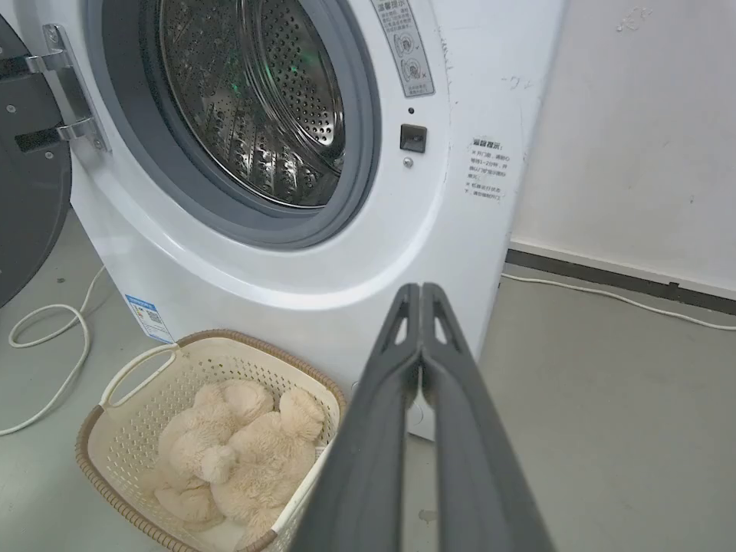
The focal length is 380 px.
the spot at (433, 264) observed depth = 36.0 centimeters.
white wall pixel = (689, 115)
